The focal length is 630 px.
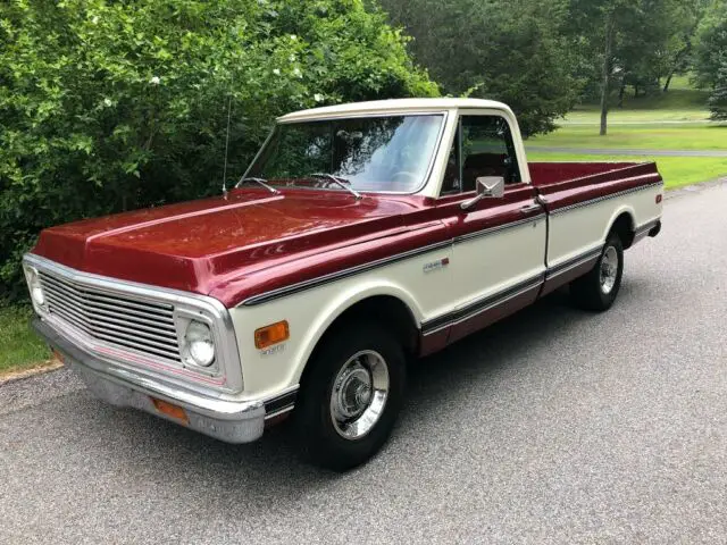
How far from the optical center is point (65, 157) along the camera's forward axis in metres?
5.18

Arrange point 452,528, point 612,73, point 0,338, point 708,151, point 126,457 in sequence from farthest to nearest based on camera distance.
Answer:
point 612,73
point 708,151
point 0,338
point 126,457
point 452,528

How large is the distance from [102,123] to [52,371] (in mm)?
2163

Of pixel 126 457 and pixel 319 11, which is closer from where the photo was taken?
pixel 126 457

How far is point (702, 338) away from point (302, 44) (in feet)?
14.4

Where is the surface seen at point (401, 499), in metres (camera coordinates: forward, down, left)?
(3.10, 1.11, -0.19)

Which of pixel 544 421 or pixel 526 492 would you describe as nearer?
pixel 526 492

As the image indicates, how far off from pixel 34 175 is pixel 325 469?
11.8 ft

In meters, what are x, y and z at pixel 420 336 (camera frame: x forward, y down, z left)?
(3.70, 0.38, -0.34)

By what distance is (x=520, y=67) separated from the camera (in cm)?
2808

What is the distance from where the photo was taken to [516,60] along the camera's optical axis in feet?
90.8

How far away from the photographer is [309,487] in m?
3.24

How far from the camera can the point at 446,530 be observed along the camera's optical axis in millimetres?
2852

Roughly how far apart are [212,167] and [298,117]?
6.88 feet

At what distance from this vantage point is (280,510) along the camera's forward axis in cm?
304

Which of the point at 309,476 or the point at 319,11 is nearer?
the point at 309,476

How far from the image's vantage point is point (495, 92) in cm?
2744

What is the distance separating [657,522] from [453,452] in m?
1.07

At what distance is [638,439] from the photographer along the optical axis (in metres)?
3.59

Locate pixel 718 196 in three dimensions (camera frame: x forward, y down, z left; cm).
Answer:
(1366, -164, -768)

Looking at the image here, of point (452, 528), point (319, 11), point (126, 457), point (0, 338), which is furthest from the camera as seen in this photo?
point (319, 11)

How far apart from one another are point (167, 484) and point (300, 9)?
5.95 meters

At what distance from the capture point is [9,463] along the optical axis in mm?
3488
